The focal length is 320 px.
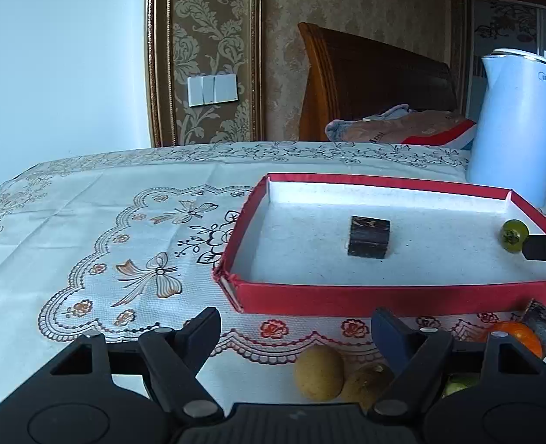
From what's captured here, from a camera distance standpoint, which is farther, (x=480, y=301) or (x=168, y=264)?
(x=168, y=264)

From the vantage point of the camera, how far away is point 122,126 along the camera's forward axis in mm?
817

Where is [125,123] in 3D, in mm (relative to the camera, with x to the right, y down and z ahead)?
(-415, -275, 817)

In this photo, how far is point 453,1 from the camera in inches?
79.87

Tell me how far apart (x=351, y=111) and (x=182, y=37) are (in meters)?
0.770

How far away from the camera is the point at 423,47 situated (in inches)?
74.92

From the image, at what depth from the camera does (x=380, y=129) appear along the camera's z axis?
1126mm

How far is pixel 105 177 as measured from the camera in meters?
0.484

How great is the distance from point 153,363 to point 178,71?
91.8 cm

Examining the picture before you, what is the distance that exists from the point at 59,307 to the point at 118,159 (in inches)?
17.15

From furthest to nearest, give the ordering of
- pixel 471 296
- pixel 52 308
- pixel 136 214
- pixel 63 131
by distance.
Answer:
pixel 63 131 > pixel 136 214 > pixel 52 308 > pixel 471 296

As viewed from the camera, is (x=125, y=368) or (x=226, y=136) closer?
(x=125, y=368)

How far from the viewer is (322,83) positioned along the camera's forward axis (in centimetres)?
114.8

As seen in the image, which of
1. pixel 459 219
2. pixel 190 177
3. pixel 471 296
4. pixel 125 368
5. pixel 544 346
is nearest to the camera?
pixel 125 368

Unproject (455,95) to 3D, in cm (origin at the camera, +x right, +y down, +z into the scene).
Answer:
(150.8, -108.6, 228.2)

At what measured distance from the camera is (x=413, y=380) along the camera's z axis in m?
0.065

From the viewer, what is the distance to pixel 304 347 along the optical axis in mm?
188

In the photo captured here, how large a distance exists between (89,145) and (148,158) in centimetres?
36.5

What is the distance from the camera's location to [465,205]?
345mm

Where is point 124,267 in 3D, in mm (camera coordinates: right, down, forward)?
(-131, 39, 265)

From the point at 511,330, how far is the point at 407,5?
7.165 ft

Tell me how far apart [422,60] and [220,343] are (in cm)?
222.5

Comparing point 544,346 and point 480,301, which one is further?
point 480,301
